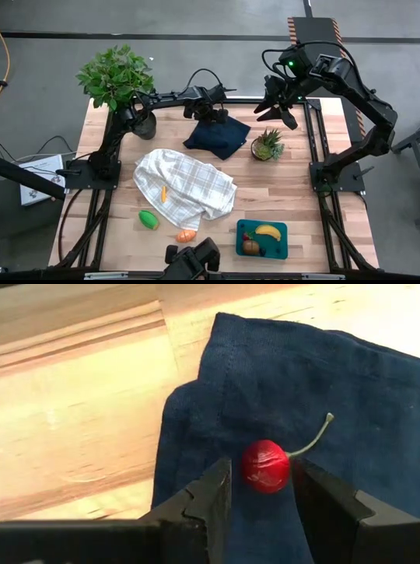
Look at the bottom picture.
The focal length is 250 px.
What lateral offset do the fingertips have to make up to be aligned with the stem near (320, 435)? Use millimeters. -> right 27 millimeters
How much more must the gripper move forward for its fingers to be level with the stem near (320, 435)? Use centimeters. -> 1.6 centimeters
